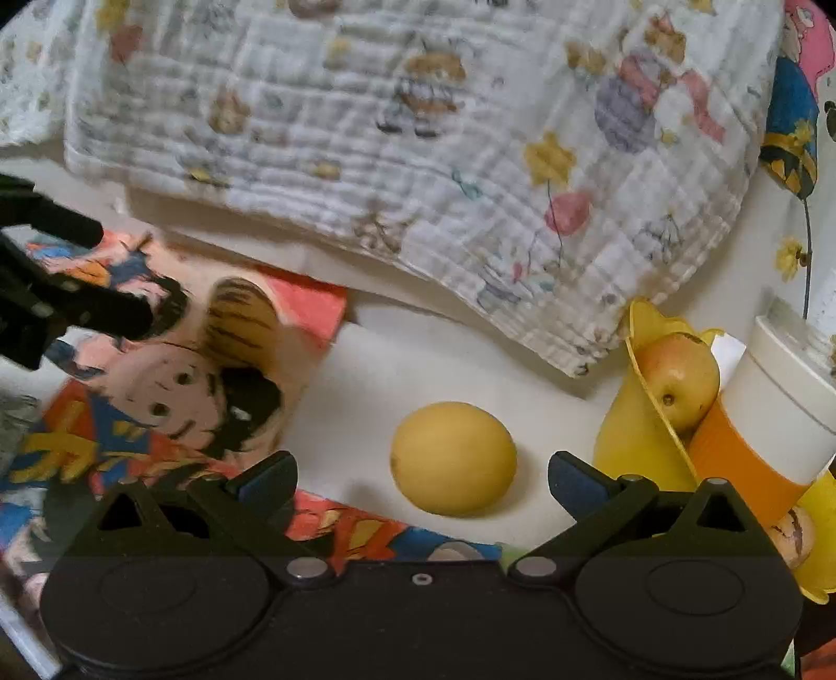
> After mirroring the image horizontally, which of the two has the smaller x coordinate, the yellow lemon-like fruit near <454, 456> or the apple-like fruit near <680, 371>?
The apple-like fruit.
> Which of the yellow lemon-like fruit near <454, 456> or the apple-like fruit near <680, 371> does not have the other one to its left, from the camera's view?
The yellow lemon-like fruit.
